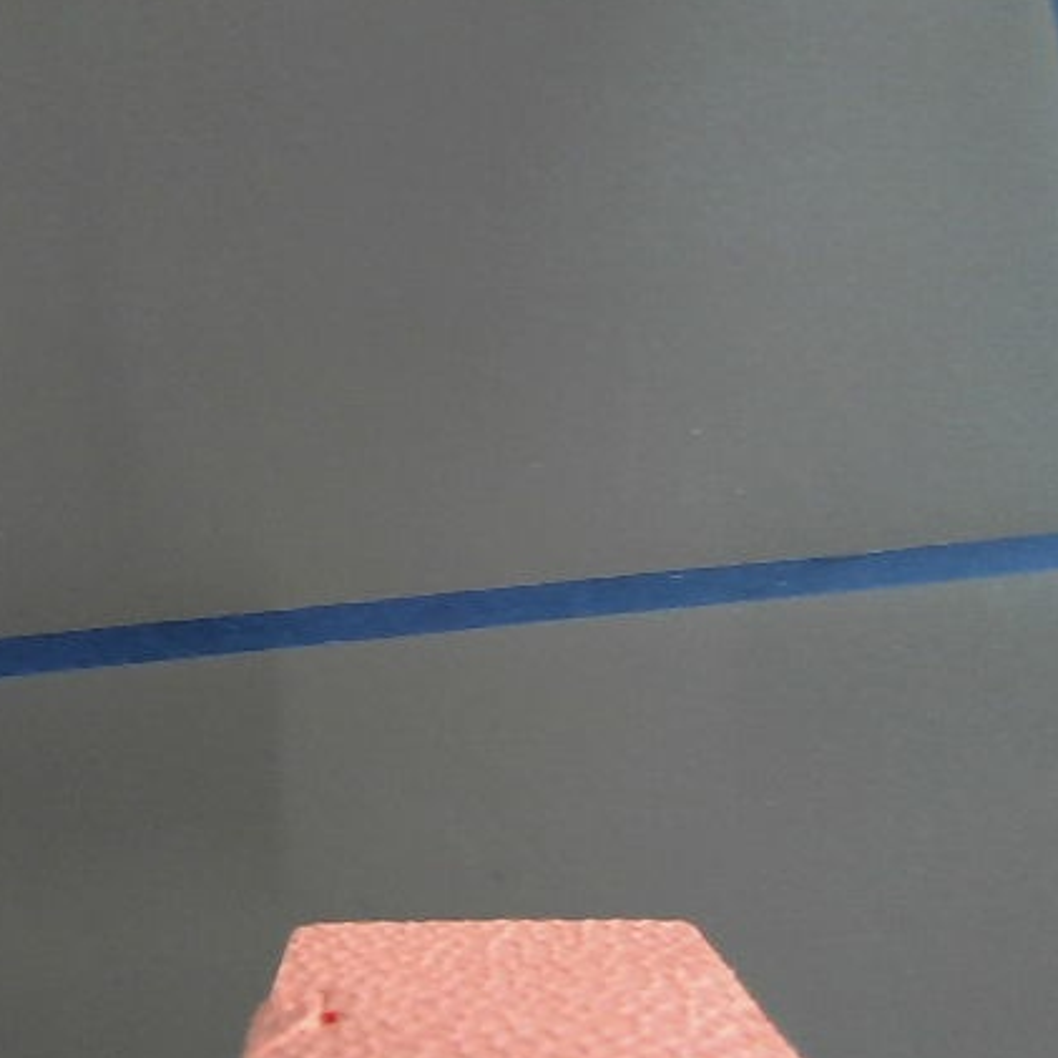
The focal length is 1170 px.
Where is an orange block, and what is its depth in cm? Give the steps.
Position in the image: (405, 1036)
Opposite edges: (250, 1035), (780, 1035)
Apparent span = 780 - 250 = 530 px
Actual span ≈ 4.4 cm
Depth = focal length × actual span / apparent span = 1170 × 4.4 / 530 = 9.7 cm
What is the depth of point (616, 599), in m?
0.302
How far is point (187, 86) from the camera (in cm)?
31.2
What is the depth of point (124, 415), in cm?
30.1
